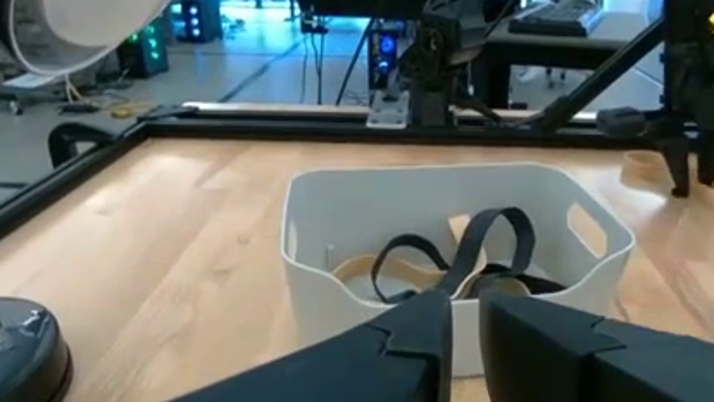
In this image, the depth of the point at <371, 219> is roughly 41.0 cm.
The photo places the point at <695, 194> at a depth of 54.1 cm.
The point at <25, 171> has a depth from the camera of 298.4 cm.
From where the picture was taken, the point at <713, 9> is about 46.6 cm away.
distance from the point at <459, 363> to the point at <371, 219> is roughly 13.8 cm
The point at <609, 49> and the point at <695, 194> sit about 59.0 cm from each other.
